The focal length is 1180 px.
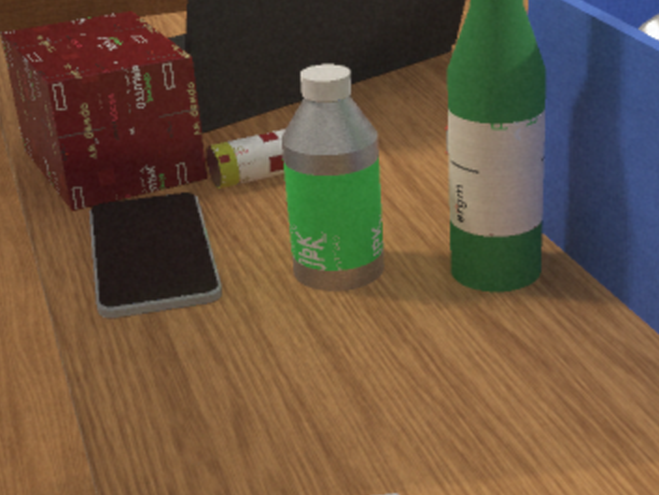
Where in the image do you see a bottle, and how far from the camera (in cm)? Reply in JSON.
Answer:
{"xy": [495, 118], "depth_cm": 69.5}

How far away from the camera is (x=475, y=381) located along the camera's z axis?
2.172 feet

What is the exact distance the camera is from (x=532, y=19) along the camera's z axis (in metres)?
0.768

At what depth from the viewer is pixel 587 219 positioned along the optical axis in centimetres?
75.1

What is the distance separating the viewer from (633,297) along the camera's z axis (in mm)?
713

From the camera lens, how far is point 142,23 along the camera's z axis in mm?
963

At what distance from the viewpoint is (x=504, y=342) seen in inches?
27.40

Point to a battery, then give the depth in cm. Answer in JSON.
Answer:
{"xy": [245, 159], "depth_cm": 90.2}

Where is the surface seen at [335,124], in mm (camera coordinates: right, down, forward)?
(4, -74, 723)

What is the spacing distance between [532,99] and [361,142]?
0.108m

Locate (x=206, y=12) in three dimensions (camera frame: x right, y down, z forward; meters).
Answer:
(-0.093, -0.181, 0.936)

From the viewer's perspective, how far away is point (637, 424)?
615mm

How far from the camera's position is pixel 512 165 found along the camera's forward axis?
0.709 metres
